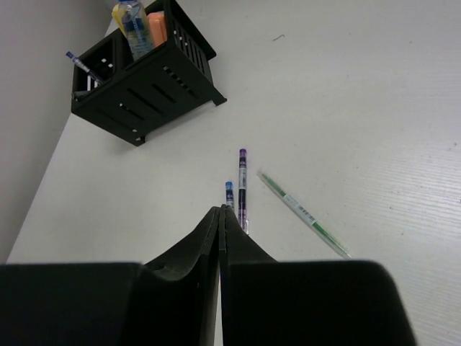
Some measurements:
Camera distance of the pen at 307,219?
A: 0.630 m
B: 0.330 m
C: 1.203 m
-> B: 0.330 m
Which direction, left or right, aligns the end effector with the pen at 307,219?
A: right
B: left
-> A: right
